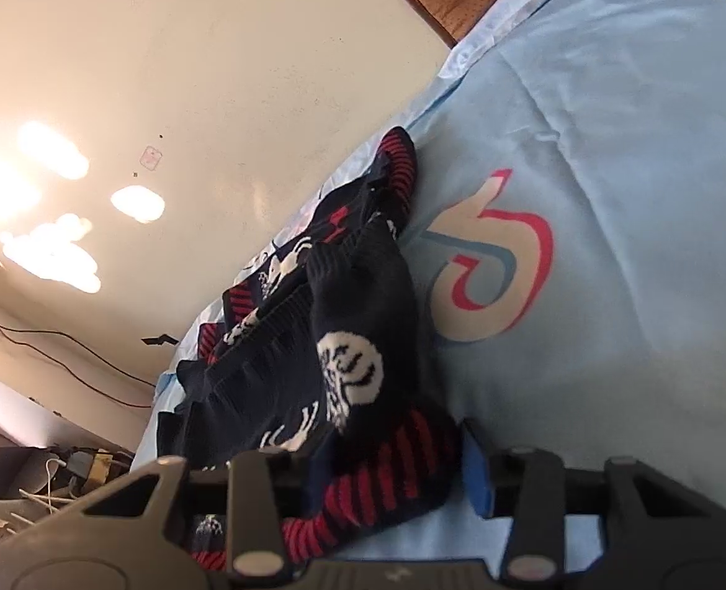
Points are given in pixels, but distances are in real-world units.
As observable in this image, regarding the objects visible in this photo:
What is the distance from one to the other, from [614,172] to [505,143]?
0.088 meters

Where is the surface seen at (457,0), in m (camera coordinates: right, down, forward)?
(0.076, -0.260, 0.345)

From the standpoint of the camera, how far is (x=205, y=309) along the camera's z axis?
2.135 ft

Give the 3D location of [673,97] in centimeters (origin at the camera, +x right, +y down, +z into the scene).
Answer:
(12.3, -8.3, 14.6)

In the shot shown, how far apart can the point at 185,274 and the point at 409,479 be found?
0.558m

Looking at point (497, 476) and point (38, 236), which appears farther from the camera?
point (38, 236)

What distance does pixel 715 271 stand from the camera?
0.102 m

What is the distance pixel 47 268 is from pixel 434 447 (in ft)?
2.433

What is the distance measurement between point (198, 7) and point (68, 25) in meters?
0.165

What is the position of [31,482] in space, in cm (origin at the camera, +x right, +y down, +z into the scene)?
(-72.4, 37.8, 75.3)

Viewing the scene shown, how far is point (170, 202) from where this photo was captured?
21.18 inches

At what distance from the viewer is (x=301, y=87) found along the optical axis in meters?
0.430

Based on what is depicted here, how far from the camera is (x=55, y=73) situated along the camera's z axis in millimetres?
410

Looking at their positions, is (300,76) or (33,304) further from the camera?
(33,304)

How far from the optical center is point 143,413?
86.5 cm

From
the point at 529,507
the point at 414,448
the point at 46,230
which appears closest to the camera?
the point at 529,507

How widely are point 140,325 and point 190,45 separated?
47.3 centimetres

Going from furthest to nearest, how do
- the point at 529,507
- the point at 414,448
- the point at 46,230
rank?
1. the point at 46,230
2. the point at 414,448
3. the point at 529,507

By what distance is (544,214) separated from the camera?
7.09 inches

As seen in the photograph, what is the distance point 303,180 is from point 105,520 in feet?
1.561

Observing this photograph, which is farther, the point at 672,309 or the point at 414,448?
the point at 414,448

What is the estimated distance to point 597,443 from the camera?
111 millimetres

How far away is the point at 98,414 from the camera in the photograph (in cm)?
82.5
